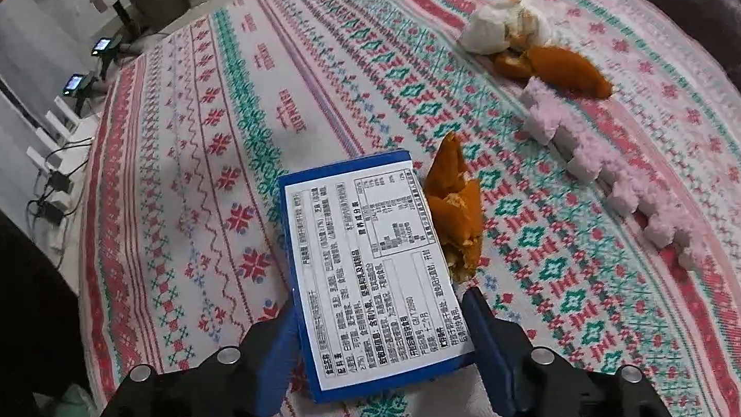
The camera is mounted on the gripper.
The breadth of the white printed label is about 5.3 centimetres.
